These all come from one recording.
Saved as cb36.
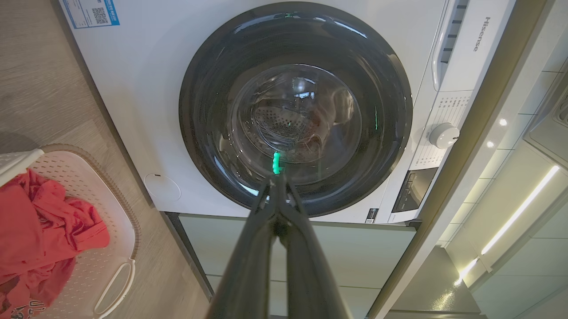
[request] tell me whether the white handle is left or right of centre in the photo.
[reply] left
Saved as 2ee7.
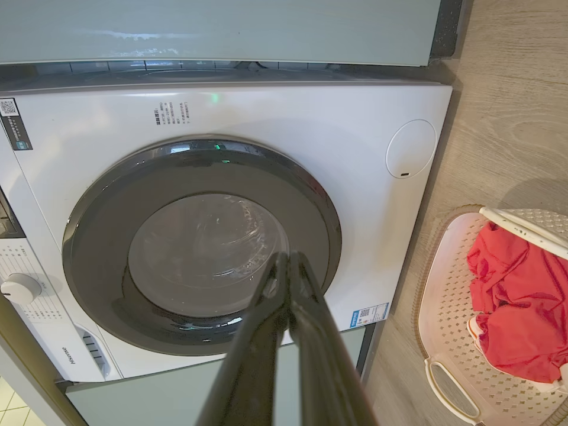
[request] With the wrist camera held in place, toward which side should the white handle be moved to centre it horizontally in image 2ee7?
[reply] left
